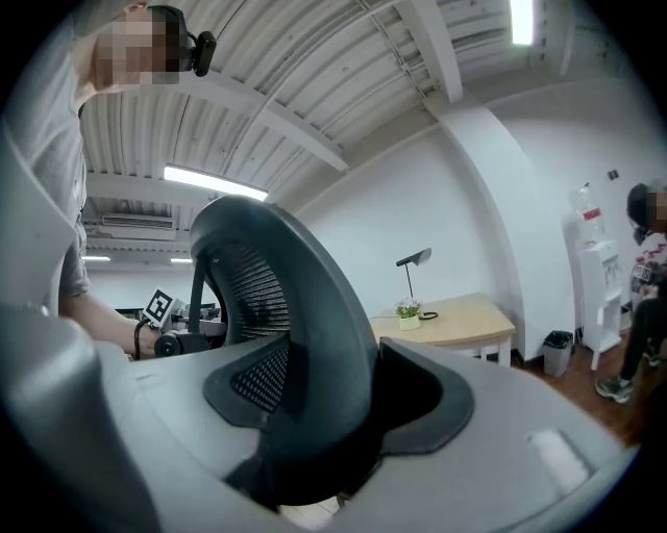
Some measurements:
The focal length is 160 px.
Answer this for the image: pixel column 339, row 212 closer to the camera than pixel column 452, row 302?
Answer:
nope
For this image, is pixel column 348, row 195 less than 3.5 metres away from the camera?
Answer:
yep
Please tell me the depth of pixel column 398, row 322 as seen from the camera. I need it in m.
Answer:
approximately 1.08 metres
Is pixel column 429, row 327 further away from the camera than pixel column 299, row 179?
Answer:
nope
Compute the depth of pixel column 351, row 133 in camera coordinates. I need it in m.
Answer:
approximately 1.70 metres
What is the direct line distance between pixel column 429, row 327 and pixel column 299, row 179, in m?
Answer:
approximately 2.61 metres
